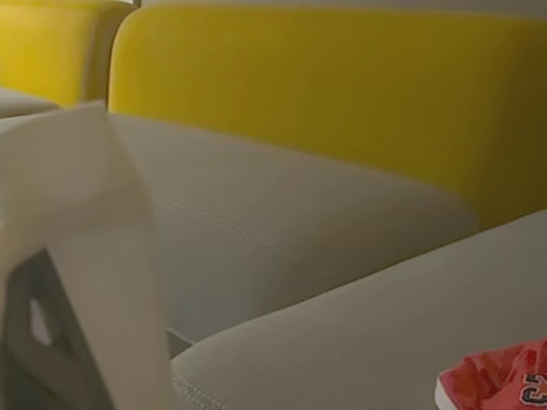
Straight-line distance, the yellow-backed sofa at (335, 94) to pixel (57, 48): 3 ft.
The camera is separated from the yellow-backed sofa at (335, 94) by 5 ft.
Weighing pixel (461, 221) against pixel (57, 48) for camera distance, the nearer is pixel (461, 221).
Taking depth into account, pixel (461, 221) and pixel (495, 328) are 2 ft apart.
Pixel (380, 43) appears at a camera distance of 5 ft.
